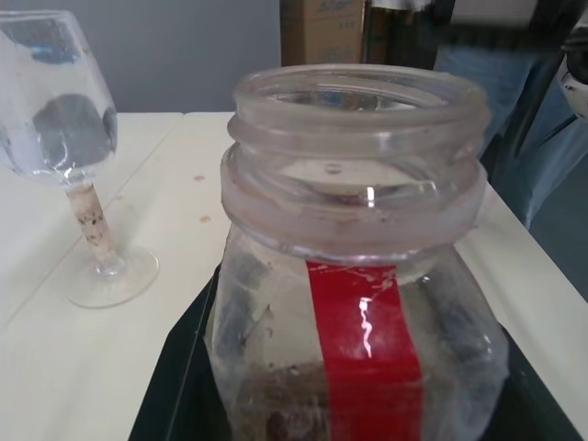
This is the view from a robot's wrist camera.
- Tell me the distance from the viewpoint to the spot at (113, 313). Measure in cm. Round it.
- 25cm
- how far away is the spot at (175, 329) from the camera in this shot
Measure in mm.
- 71mm
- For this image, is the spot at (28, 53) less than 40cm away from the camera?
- yep
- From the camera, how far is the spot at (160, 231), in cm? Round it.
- 33cm
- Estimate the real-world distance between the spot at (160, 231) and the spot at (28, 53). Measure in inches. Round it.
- 7in
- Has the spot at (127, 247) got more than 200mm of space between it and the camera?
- yep
